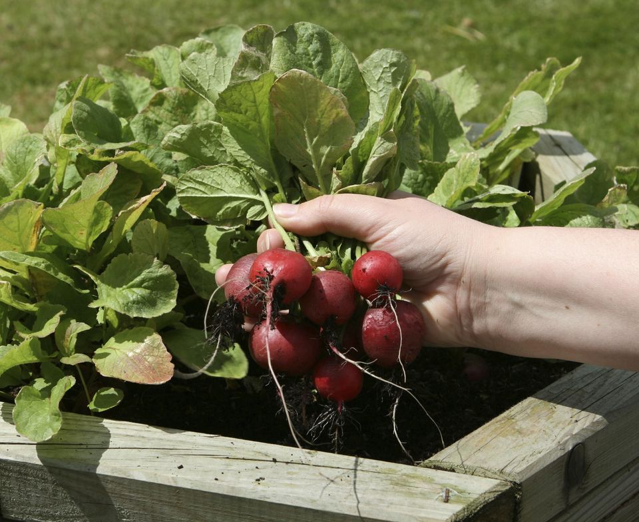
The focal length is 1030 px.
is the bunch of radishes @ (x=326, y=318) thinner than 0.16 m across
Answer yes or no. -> Yes.
